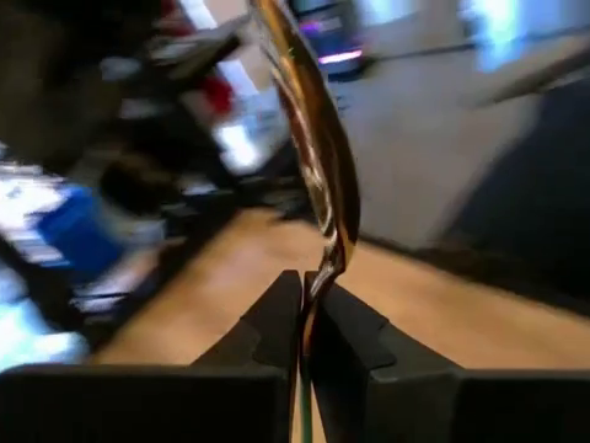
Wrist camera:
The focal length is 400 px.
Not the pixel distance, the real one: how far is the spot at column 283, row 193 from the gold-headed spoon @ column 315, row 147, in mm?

747

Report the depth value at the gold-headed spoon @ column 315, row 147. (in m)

0.077

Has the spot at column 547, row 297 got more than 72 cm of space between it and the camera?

nope

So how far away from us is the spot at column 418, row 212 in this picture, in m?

1.713

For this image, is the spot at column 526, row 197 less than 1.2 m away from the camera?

yep

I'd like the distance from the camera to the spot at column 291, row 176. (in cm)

83.8

